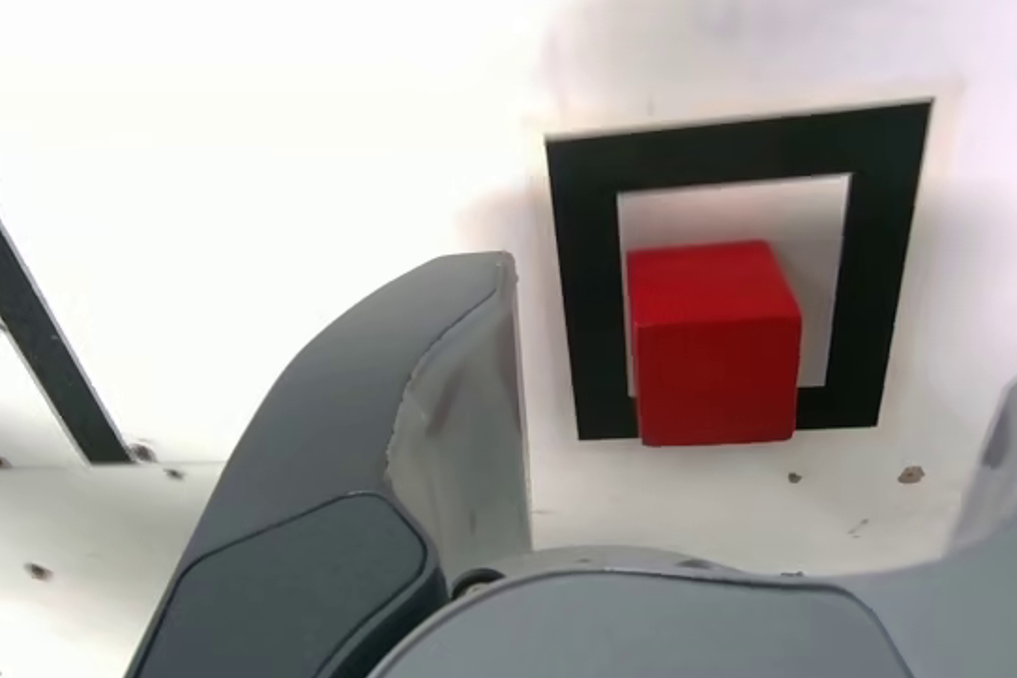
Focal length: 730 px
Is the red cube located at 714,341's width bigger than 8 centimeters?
No
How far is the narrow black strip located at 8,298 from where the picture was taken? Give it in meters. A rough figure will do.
0.24 meters
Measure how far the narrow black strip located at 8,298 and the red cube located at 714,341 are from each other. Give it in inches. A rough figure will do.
9 inches
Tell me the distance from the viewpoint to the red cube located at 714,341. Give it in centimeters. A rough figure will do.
18 centimeters
